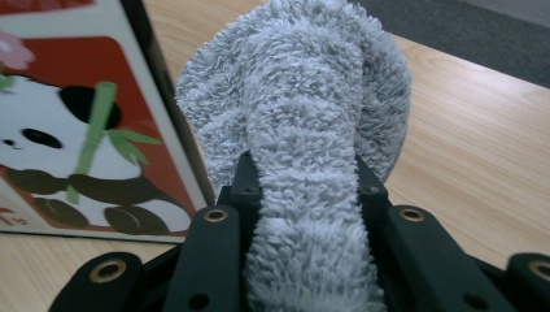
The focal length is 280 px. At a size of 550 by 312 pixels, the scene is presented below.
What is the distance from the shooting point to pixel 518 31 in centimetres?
111.3

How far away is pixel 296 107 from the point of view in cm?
7.7

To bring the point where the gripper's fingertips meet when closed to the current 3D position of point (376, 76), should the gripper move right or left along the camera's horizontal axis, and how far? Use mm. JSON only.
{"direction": "right", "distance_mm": 22}

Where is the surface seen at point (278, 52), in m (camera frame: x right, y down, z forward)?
(0.001, -0.029, 0.079)

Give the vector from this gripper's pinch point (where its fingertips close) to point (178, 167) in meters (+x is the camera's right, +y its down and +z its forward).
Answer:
(-0.070, -0.002, 0.068)

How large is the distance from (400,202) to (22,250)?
35.0cm

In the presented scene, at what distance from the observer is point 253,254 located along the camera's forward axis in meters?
0.07

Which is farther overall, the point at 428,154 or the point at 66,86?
the point at 428,154

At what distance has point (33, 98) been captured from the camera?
14.9 centimetres

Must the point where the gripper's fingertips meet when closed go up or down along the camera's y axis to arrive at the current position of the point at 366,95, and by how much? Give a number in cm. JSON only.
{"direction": "up", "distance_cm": 2.7}

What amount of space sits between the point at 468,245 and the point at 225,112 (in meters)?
0.23

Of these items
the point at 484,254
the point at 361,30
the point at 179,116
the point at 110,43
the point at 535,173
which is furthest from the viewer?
the point at 535,173

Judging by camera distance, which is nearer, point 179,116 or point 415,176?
point 179,116

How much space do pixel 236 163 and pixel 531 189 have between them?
26.5 cm

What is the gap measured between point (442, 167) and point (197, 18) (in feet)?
1.15

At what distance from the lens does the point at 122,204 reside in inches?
8.39

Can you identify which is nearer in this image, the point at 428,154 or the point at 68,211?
the point at 68,211

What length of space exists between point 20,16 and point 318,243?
0.15 meters

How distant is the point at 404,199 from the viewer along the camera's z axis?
242 mm

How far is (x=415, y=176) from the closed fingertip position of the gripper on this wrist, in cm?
18.2

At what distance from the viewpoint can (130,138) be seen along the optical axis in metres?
0.17

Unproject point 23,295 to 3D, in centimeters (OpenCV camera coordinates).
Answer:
(-21.8, 12.1, 24.5)

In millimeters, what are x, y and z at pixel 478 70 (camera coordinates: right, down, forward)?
(215, -90, 293)

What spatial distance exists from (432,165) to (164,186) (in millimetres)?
228

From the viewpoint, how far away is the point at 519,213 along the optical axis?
0.740 feet

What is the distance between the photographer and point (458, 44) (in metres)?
1.12

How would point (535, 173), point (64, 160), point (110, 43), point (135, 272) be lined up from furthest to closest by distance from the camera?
point (535, 173), point (64, 160), point (110, 43), point (135, 272)
